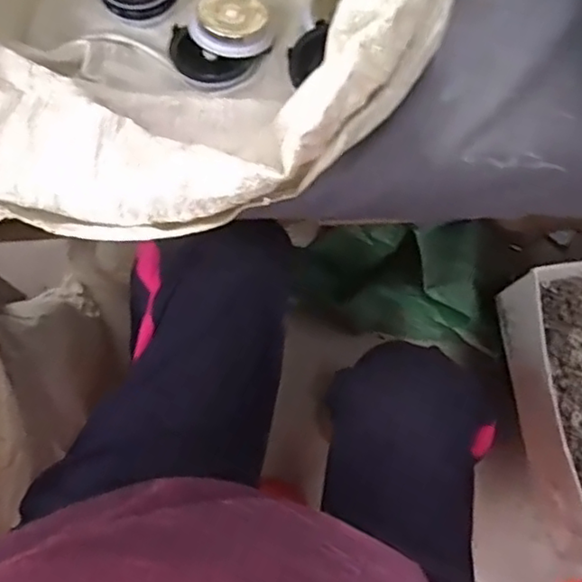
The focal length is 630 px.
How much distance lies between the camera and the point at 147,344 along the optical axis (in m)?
0.494

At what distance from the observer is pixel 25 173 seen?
1.174 feet

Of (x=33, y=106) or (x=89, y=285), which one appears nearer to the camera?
(x=33, y=106)

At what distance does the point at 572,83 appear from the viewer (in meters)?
0.430

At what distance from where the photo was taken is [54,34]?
43.7 cm

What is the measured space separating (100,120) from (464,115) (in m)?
0.237

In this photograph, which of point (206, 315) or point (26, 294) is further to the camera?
point (26, 294)

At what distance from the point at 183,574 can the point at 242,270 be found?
232 mm

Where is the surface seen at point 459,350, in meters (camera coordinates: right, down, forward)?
(0.227, 0.078, 0.862)

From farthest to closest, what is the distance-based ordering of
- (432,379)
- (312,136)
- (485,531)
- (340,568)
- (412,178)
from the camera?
(485,531)
(432,379)
(412,178)
(340,568)
(312,136)

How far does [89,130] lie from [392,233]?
0.431m

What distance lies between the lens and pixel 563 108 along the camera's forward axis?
0.427 m

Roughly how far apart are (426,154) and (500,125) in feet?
0.184

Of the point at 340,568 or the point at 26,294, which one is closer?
the point at 340,568

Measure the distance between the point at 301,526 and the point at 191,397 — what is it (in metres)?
0.170

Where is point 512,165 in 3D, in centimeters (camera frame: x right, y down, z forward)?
(14.8, -8.5, 41.9)

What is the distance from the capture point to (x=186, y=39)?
0.412 m

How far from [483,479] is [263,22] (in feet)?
2.169

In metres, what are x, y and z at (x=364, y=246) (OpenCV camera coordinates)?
(0.082, -0.052, 0.710)

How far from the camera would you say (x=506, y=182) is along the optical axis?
17.10 inches

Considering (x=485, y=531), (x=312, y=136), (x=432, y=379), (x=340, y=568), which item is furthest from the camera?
(x=485, y=531)

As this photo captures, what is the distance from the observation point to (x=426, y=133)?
412 mm

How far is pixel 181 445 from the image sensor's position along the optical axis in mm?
494
